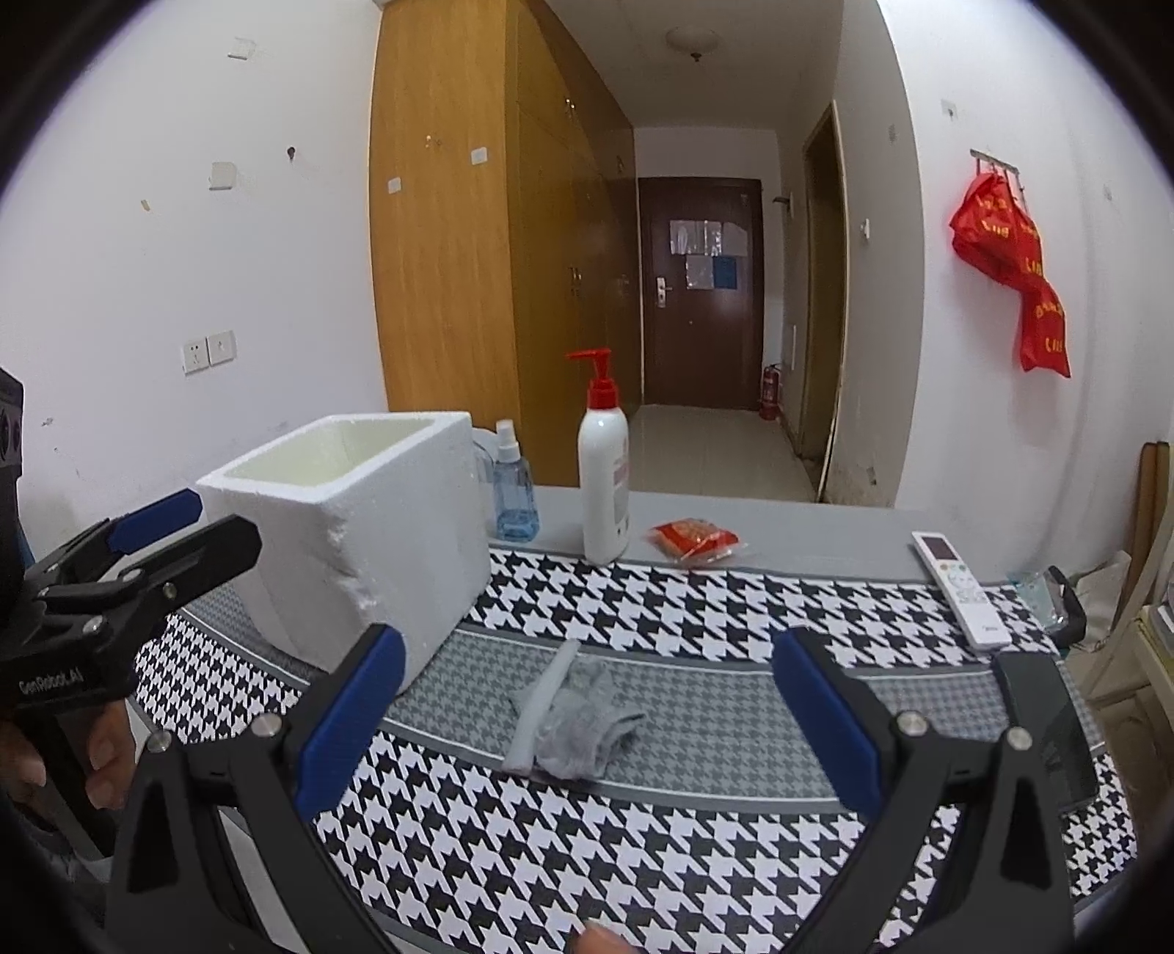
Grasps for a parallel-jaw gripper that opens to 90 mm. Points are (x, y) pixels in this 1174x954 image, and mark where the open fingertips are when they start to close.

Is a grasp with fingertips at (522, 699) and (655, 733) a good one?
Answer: Yes

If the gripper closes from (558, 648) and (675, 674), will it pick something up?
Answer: No

